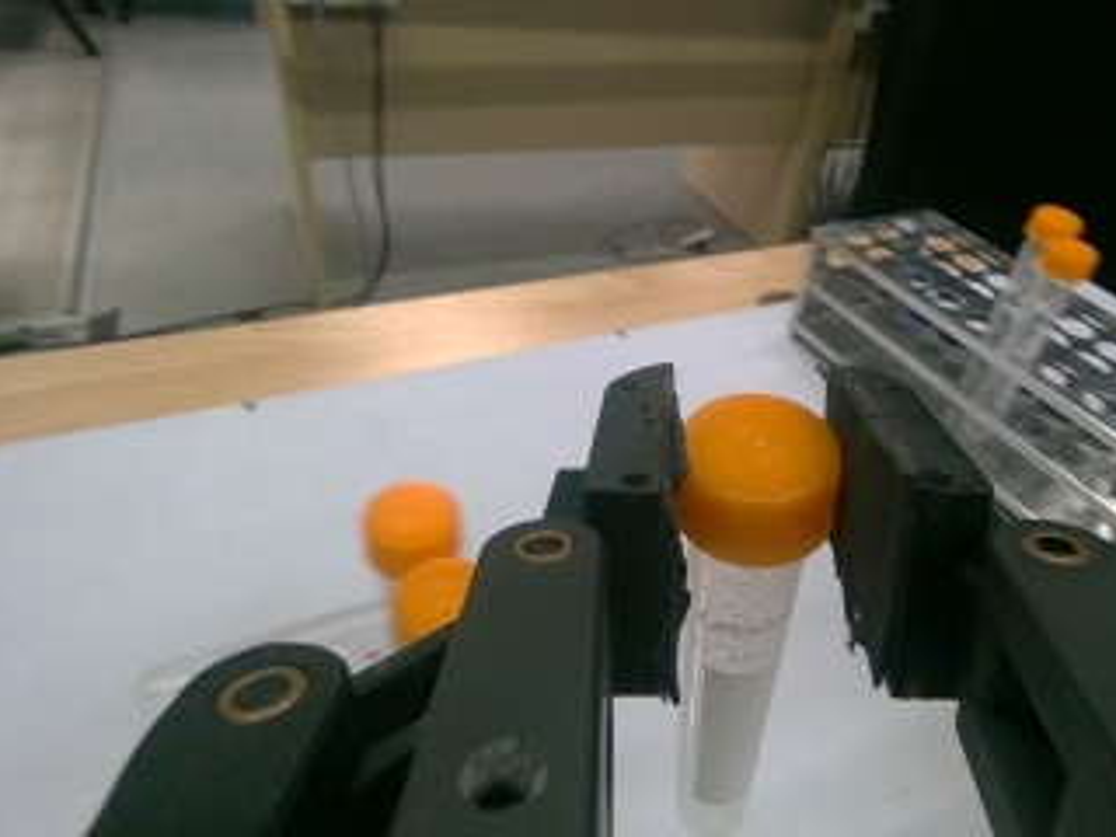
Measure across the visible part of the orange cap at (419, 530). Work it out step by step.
Real size: about 2.0 cm
Endpoints: (364, 530), (458, 530)
Size in the image = 458 - 364 = 94 px
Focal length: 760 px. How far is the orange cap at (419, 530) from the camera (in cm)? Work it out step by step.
Depth = focal length * real size / size in the image = 760 * 2.0 / 94 = 16.2 cm
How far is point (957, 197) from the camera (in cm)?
142.8
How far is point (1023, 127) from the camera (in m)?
1.264
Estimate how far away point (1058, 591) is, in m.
0.063
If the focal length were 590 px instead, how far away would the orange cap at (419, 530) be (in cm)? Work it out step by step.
Depth = focal length * real size / size in the image = 590 * 2.0 / 94 = 12.6 cm
